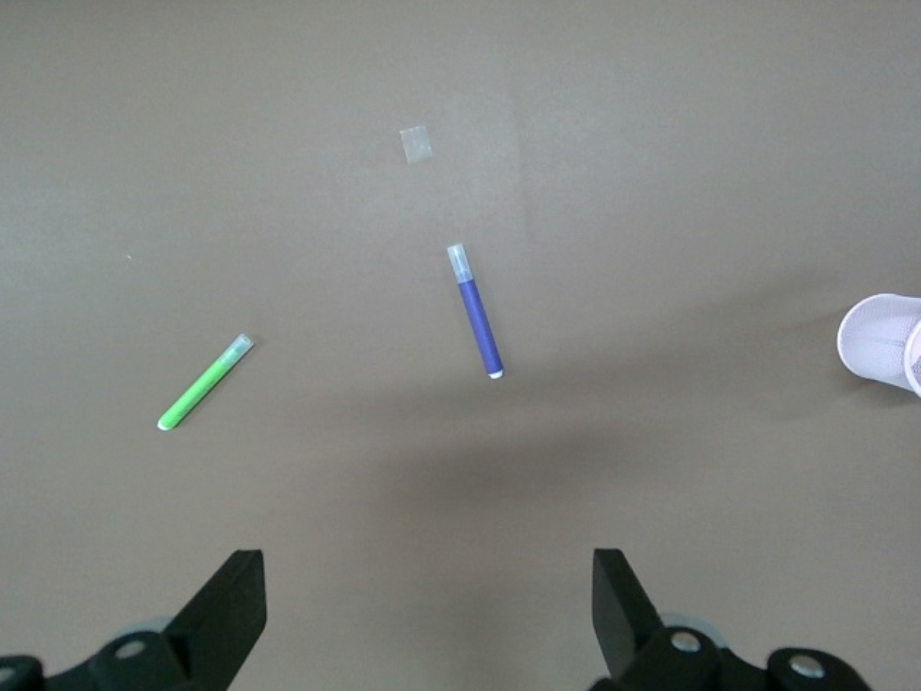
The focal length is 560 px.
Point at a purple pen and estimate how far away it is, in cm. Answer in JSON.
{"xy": [455, 252], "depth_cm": 52.3}
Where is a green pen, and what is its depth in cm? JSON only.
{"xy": [216, 373], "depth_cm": 55.3}
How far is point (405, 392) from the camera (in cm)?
55.3
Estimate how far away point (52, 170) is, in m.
0.535
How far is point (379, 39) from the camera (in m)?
0.501
